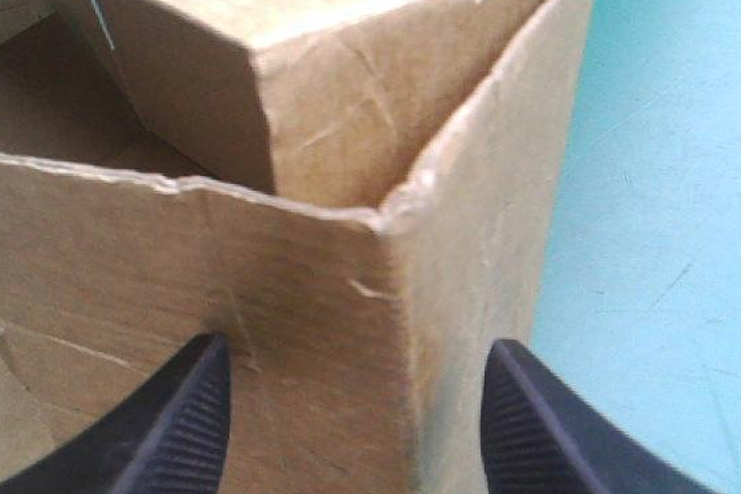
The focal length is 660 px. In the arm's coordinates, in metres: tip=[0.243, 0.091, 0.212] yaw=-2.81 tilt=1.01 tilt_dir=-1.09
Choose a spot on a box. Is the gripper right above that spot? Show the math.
Box: at (104, 253)
Spot straight below the gripper: (356, 383)
Error right in the picture ≈ -0.044 m
Error up in the picture ≈ 0.019 m
Picture right, in the arm's axes = (cos(yaw), sin(yaw)) = (cos(-2.81), sin(-2.81)) = (-0.946, -0.326)
Picture up, in the arm's axes = (-sin(yaw), cos(yaw)) = (0.326, -0.946)
Move = error right · picture right + error up · picture up = -0.044 · (-0.946, -0.326) + 0.019 · (0.326, -0.946) = (0.048, -0.004) m
Goal = tip + move = (0.243, 0.091) + (0.048, -0.004) = (0.291, 0.087) m
Distance to move = √(0.048² + (-0.004)²) = 0.048 m
Lined up (within 0.02 m)? 0.048 ≥ 0.02, so no
